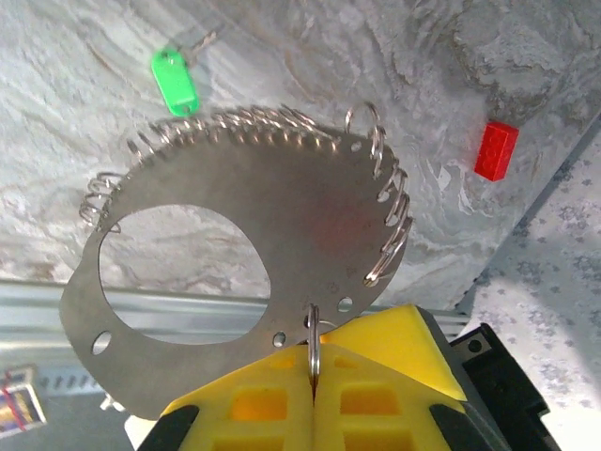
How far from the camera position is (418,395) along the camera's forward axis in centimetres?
6.5

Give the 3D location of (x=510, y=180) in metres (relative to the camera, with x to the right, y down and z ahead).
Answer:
(0.293, -0.065, 0.522)

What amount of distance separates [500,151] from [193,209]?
35.2cm

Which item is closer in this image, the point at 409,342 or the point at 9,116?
the point at 409,342

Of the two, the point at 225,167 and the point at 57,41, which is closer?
the point at 225,167

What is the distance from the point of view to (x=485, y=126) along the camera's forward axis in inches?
17.17

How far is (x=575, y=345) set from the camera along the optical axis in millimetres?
569

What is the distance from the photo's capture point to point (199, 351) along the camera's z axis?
0.145 meters

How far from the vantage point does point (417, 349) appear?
0.356ft

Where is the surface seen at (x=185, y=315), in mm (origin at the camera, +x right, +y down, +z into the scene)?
(-124, 92, 381)

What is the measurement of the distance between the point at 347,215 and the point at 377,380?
3.33 inches

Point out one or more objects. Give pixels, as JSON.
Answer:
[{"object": "flat grey metal oval keyring", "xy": [282, 225]}]

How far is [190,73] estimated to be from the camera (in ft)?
0.861

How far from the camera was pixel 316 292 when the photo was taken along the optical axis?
5.89 inches

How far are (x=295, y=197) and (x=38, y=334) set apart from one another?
0.302 meters

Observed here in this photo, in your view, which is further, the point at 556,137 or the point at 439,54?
the point at 556,137

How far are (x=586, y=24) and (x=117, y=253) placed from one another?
1.831 feet

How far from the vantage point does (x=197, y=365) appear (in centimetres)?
14.5
